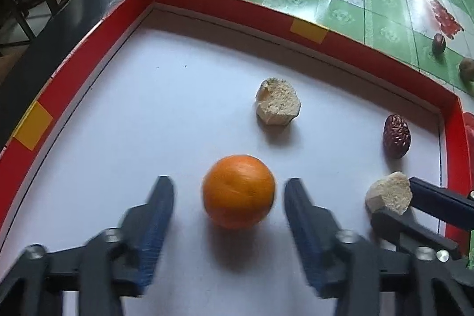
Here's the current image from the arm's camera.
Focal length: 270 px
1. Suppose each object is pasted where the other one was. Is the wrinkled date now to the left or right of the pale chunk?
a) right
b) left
b
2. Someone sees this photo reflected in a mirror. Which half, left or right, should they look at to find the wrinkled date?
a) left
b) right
a
